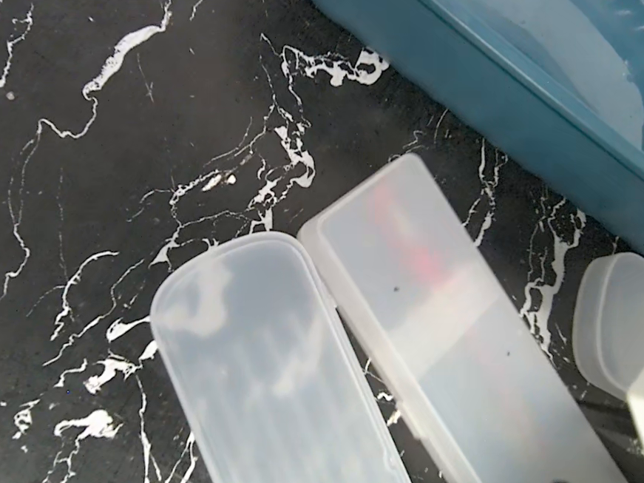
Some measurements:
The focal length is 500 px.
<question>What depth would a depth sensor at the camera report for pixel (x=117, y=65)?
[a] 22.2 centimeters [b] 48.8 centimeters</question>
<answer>[a]</answer>
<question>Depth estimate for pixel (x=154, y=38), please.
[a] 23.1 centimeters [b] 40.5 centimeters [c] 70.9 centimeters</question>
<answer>[a]</answer>
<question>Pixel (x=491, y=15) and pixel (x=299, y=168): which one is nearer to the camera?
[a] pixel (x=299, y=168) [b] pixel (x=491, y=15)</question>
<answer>[a]</answer>
